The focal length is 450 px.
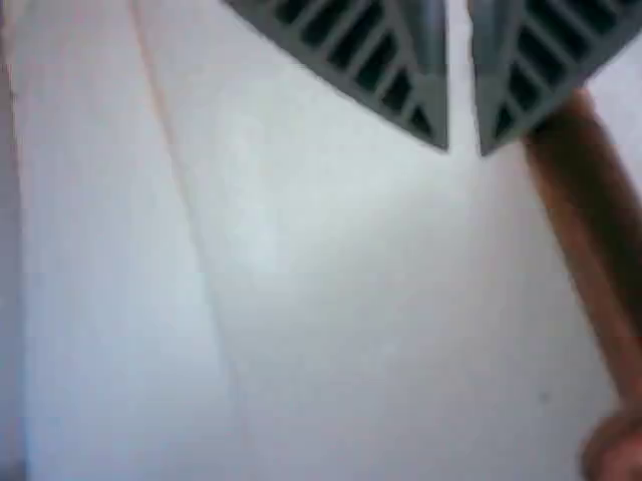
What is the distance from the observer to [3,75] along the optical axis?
11.4 centimetres

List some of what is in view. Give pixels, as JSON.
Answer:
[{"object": "bolt", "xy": [587, 252]}]
